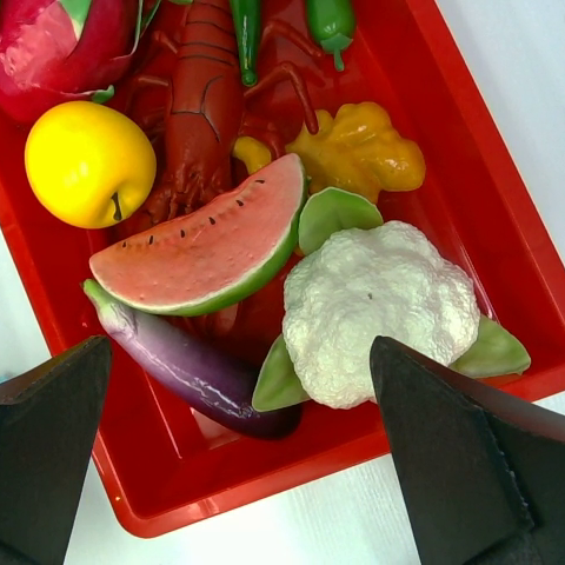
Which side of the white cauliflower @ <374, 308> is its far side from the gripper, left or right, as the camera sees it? right
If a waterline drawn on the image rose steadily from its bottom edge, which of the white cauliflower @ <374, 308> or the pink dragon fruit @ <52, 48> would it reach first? the white cauliflower
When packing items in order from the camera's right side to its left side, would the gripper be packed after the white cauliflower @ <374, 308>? yes
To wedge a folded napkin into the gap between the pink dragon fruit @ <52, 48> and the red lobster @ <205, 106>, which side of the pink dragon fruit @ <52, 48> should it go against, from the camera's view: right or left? right
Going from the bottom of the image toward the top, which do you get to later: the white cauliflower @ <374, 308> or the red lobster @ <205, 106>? the red lobster
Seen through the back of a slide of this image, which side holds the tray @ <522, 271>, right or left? left
